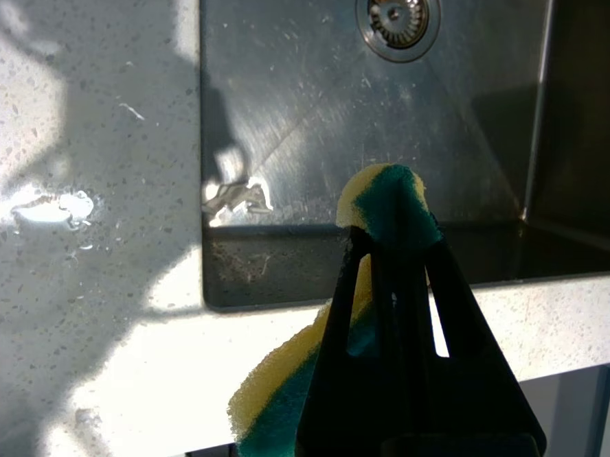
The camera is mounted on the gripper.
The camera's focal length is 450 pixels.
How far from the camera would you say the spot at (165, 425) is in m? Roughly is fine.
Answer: 0.31 meters
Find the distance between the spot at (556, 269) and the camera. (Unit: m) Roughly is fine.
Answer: 0.41 meters
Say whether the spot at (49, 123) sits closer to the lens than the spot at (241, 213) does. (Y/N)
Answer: Y
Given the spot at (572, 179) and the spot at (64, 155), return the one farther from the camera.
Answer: The spot at (572, 179)
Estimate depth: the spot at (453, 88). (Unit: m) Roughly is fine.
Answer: 0.57 meters
